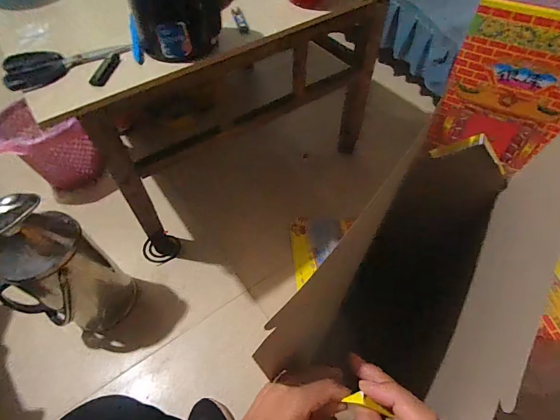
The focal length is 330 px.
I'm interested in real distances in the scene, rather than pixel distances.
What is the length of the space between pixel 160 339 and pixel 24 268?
338mm

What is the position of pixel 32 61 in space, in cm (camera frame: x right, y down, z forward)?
(-39.6, -23.9, 55.1)

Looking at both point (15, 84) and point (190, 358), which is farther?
point (190, 358)

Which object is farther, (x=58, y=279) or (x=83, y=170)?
(x=83, y=170)

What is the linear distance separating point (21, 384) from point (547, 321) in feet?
4.03

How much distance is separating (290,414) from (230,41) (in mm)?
593

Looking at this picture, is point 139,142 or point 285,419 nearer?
point 285,419

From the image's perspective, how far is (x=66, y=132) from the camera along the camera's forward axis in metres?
0.95

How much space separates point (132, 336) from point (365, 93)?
90.6 cm

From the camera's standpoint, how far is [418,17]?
44.59 inches

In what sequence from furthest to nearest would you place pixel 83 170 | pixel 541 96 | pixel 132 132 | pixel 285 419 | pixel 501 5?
pixel 132 132
pixel 83 170
pixel 541 96
pixel 501 5
pixel 285 419

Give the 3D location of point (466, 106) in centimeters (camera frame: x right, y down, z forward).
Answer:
(52.3, -29.0, 91.2)

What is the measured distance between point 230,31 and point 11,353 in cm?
87.2

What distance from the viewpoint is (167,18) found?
50.1 cm

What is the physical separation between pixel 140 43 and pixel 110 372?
27.73 inches

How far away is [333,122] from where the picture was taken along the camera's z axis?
42.53 inches

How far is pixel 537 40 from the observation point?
730 mm

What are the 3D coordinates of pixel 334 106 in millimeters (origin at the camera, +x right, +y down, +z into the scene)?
(173, -327, 1045)

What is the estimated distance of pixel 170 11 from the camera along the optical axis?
494mm

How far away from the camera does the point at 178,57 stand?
550mm

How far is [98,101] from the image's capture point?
49.4 cm

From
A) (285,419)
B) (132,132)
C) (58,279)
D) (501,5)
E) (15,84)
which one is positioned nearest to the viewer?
(285,419)

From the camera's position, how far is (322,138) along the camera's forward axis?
1.11 meters
